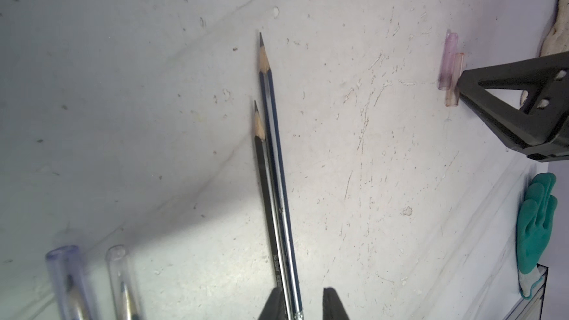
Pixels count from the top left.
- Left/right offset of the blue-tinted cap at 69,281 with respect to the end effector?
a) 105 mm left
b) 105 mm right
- a
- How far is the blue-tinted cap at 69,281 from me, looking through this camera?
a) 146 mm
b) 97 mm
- b
